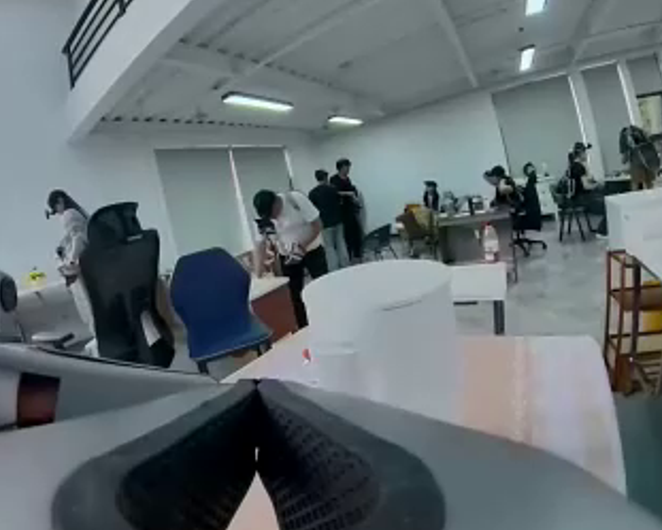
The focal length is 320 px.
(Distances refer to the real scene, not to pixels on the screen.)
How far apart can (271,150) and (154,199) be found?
2.193 metres

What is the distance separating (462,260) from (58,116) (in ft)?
17.294

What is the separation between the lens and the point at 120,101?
289.7cm

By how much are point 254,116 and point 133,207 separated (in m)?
3.914

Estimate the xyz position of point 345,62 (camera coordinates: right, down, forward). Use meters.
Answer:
(0.280, -2.510, 3.612)

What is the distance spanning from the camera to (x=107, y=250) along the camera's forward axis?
113.8 centimetres

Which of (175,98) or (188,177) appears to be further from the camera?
(188,177)

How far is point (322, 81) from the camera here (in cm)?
407.2

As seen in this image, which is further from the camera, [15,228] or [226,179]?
[226,179]

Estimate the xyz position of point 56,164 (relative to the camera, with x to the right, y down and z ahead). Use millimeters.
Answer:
(-3209, -1128, 2790)

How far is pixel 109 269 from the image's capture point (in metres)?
1.169

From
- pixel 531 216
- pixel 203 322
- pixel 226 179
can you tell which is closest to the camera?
pixel 203 322

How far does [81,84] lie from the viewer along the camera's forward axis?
2.356m

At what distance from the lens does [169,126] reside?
13.108 ft

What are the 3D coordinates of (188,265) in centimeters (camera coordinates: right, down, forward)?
(-77.2, 1.3, 164.2)

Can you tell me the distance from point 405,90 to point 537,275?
11.566 ft

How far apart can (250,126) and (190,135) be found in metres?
1.193

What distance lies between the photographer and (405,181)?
546.7cm

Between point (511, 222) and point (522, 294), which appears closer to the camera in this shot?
point (522, 294)

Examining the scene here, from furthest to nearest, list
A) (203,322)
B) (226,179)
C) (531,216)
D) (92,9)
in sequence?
(226,179), (531,216), (92,9), (203,322)

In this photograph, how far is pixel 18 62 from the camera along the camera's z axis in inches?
86.03

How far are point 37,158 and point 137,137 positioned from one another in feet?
4.566

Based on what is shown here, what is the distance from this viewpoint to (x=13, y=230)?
8.099 feet
